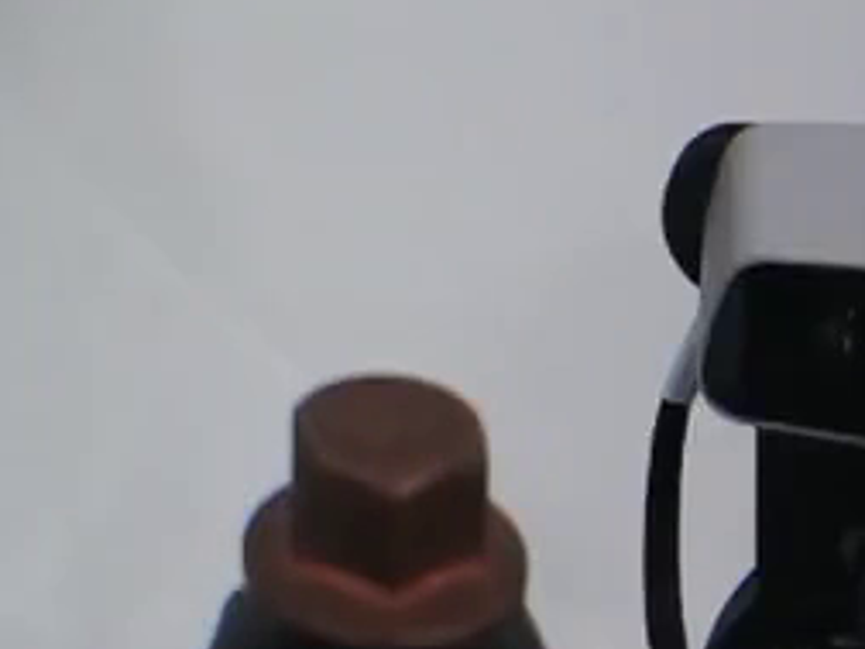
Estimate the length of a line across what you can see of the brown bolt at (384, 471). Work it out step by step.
Real size ≈ 1.6 cm
Opposite edges: (384, 379), (384, 643)
Size in the image = 643 - 379 = 264 px
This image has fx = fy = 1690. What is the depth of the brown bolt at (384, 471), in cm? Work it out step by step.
Depth = focal length · real size / size in the image = 1690 · 1.6 / 264 = 10.2 cm
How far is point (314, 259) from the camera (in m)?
0.63
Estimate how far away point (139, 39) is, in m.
0.64
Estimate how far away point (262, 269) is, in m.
0.64
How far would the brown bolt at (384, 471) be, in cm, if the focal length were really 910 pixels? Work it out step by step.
Depth = focal length · real size / size in the image = 910 · 1.6 / 264 = 5.5 cm
